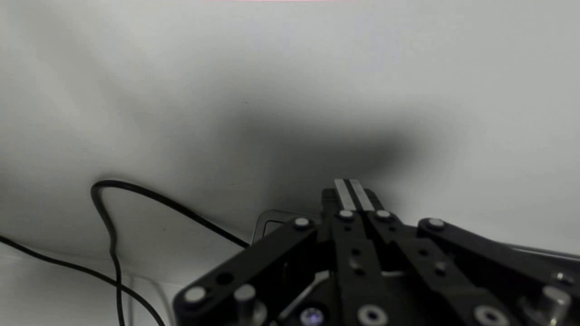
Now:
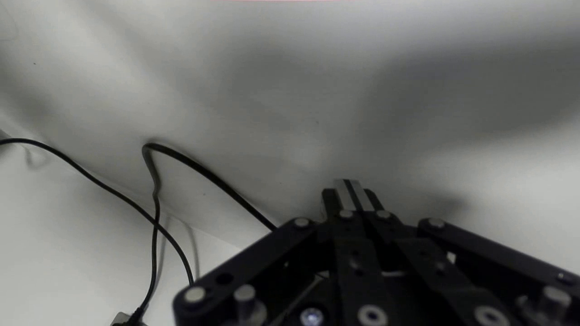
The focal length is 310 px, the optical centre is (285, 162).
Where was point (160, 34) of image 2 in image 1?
[92, 55]
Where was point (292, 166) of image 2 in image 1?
[237, 161]
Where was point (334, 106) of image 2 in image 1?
[254, 83]
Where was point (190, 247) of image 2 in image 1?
[160, 302]
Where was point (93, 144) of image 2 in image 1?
[37, 208]
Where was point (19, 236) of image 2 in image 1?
out of view
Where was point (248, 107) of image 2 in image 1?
[184, 108]
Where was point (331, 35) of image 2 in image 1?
[232, 18]
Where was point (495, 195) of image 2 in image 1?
[399, 129]
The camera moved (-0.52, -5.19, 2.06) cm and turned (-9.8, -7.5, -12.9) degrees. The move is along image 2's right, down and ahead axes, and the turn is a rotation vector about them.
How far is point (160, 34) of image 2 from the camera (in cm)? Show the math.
Match in image 1: (92, 55)
Lens distortion: small
With the camera's turn undone = (92, 55) rotated by (9.8, 7.5, 12.9) degrees = (165, -37)
Disparity in y = -37 − 34 = -71 px
Pixels from centre = -37 − 162 = -199 px
Depth = (focal length × move down − pixels from centre × move ahead) / disparity = (310 × (-5.19) − (-199) × 2.06) / (-71) = (-1608.9 − (-409.94)) / (-71) = -1198.96 / (-71) = 16.9 cm
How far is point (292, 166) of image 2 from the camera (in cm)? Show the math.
Match in image 1: (237, 161)
Lens distortion: small
With the camera's turn undone = (237, 161) rotated by (9.8, 7.5, 12.9) degrees = (285, 102)
Disparity in y = 102 − 166 = -64 px
Pixels from centre = 102 − 162 = -60 px
Depth = (focal length × move down − pixels from centre × move ahead) / disparity = (310 × (-5.19) − (-60) × 2.06) / (-64) = (-1608.9 − (-123.6)) / (-64) = -1485.3 / (-64) = 23.2 cm
